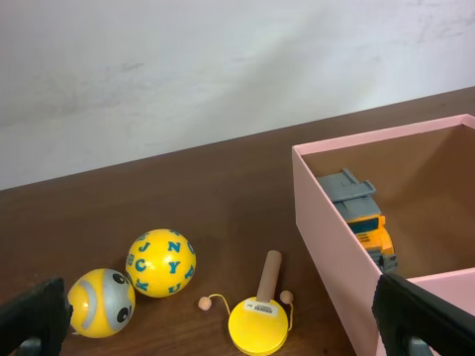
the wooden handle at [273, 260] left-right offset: 2 in to the right
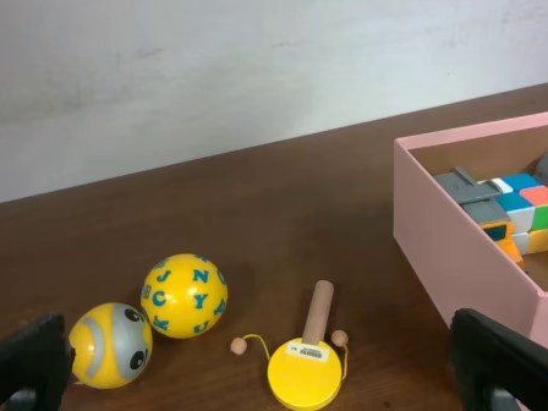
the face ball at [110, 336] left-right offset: 4 in to the left
